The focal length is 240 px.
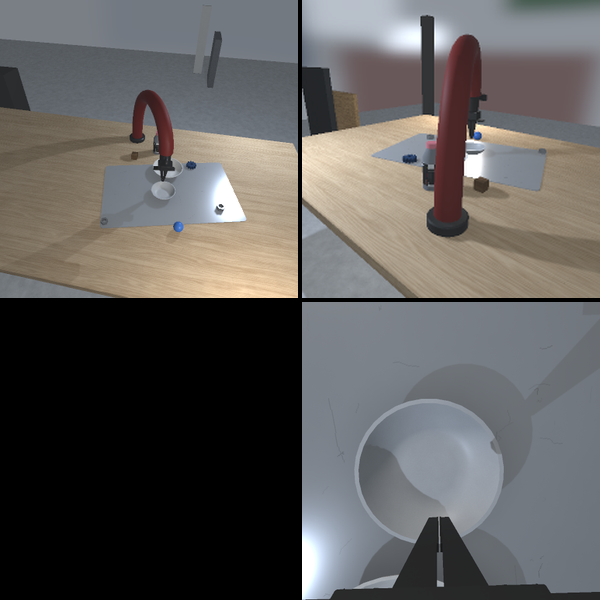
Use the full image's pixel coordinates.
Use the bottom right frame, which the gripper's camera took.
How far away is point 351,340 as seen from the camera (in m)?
0.180

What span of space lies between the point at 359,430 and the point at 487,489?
0.367ft

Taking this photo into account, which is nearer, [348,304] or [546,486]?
[348,304]

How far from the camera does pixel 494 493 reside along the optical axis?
7.05 inches

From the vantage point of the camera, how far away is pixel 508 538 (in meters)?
0.213

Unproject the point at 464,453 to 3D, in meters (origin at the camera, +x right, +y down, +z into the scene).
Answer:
(0.011, 0.002, 0.194)

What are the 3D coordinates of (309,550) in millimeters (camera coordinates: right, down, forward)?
(-123, 86, 199)

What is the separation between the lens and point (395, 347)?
18.3 centimetres

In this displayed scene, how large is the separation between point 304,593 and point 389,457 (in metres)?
0.147

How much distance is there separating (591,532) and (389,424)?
19.9cm

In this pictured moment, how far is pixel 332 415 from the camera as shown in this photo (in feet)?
0.609

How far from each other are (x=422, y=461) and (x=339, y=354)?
0.106m

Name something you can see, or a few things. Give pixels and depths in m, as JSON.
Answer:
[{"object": "bowl", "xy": [428, 468], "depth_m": 0.194}]

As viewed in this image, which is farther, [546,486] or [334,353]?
[546,486]

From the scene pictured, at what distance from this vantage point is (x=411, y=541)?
0.177 m

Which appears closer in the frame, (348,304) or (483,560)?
(348,304)

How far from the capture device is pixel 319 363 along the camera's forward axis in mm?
180

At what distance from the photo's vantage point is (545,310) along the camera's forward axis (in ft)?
0.620
